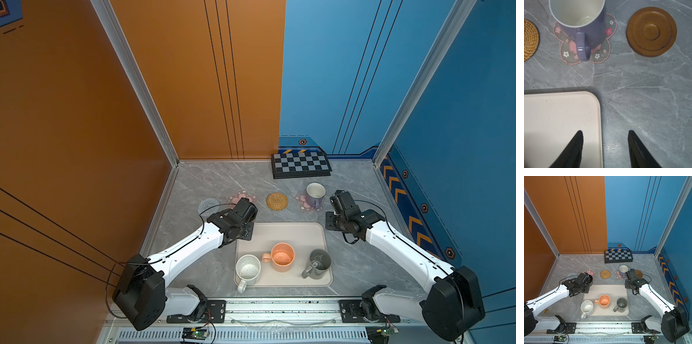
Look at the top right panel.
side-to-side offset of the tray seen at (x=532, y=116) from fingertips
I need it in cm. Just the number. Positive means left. +16.2
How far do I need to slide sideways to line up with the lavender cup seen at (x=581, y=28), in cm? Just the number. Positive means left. +3.3
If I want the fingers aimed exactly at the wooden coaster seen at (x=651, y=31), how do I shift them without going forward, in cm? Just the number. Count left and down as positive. [-10.9, -8.6]
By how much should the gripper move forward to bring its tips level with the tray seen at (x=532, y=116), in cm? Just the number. 9.7
